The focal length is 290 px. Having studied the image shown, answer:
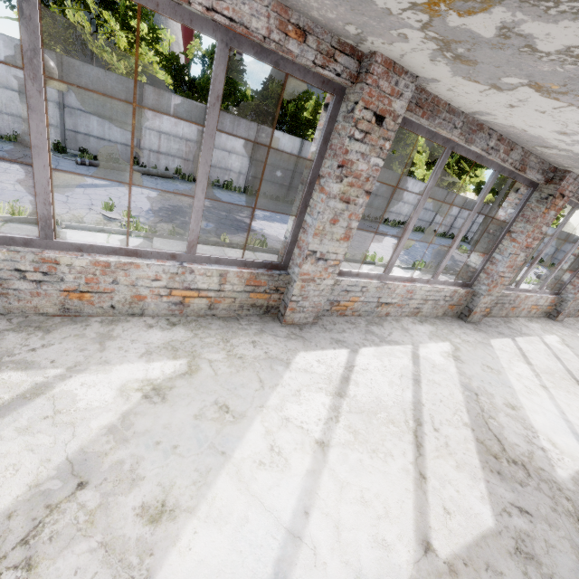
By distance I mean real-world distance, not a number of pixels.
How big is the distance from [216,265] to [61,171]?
11.3 m

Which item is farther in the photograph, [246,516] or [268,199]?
[268,199]

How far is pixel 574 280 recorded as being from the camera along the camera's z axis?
8141mm

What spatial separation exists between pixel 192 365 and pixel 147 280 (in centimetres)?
107

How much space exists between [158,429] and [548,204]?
6.85 metres

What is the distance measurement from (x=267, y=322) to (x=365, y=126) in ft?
8.65

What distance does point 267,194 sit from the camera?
17516mm

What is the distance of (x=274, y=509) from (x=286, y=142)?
18461 mm

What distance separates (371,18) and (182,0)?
4.65ft

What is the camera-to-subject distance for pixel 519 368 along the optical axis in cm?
512

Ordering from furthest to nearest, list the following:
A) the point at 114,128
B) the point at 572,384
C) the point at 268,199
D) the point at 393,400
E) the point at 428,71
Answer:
the point at 268,199
the point at 114,128
the point at 572,384
the point at 393,400
the point at 428,71

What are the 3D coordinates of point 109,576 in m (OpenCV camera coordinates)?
(-0.96, 1.53, 1.54)

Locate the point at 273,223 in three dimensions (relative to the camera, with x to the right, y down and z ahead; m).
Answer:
(-0.72, -3.00, 13.23)

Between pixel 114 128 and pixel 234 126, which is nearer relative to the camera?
pixel 114 128

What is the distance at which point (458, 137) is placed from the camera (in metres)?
3.83

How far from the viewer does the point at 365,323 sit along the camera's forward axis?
16.0ft

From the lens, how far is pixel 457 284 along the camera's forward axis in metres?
5.93

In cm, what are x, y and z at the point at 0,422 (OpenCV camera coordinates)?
(-201, 93, 201)

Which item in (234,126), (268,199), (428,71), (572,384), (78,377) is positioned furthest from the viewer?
(268,199)

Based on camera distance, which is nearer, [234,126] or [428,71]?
[428,71]

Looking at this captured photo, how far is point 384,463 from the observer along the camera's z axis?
2639 millimetres

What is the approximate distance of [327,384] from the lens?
10.9 feet

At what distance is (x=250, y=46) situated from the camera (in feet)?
8.39
